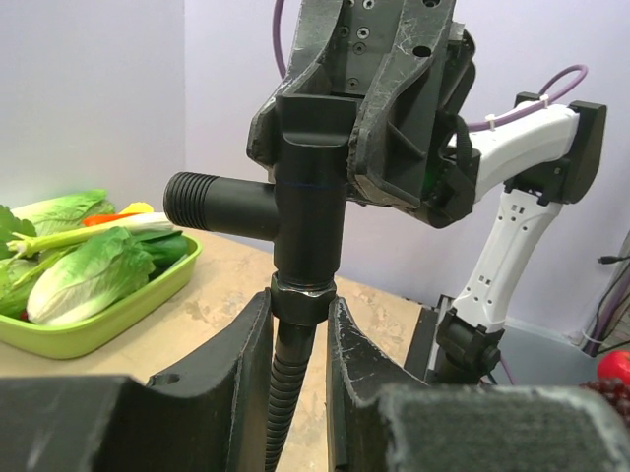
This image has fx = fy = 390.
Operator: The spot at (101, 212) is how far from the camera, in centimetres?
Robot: Relative to the camera, the spot at (101, 212) sits at a depth of 76.2 cm.
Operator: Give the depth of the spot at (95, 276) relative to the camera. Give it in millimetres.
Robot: The spot at (95, 276) is at a depth of 536 mm.
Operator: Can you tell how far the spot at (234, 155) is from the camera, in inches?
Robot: The depth of the spot at (234, 155) is 38.5 in.
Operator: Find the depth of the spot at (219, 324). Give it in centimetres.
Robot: The z-distance from the camera to the spot at (219, 324) is 69.0 cm.
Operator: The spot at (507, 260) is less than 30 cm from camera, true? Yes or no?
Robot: No.
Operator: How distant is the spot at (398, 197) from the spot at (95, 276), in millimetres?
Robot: The spot at (95, 276) and the spot at (398, 197) sit about 521 mm from each other.
